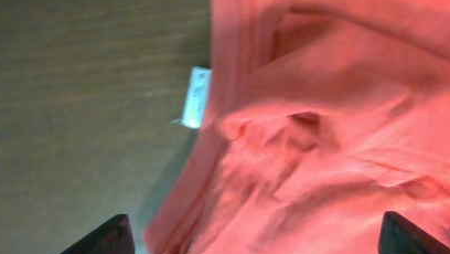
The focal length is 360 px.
- To shove the fabric at (410, 94) toward the middle of the image, which side of it do you press on, left or right?
- Right
- If the fabric at (410, 94) swapped spots with whatever lies at the centre of the frame, would the centre item head left or right?
- Right
